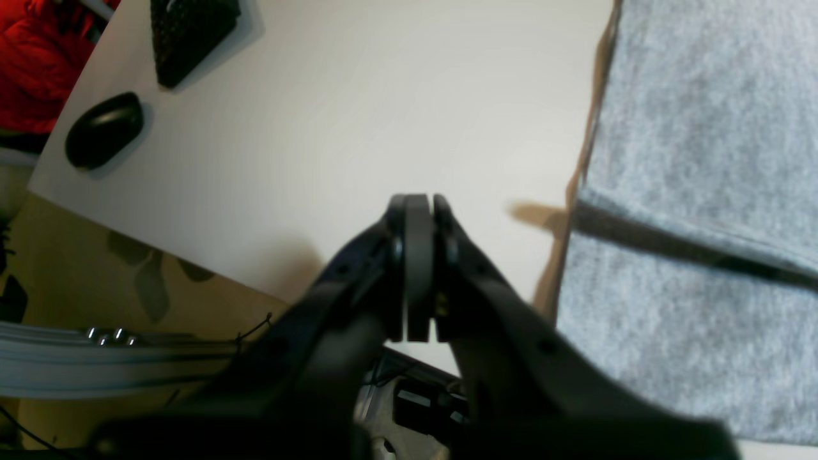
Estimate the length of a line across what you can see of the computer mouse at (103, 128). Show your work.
True size ≈ 6.3 cm
Edge pixels: (88, 110), (120, 149)
Size in pixels = √((120 - 88)² + (149 - 110)²) = 50 px
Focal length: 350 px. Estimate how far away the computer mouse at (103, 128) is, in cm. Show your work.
Depth = focal length × true size / size in pixels = 350 × 6.3 / 50 = 44.1 cm
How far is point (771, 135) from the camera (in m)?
0.161
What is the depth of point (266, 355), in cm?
6.2
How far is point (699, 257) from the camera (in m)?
0.162
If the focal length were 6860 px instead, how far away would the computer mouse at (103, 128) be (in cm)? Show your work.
Depth = focal length × true size / size in pixels = 6860 × 6.3 / 50 = 864.4 cm
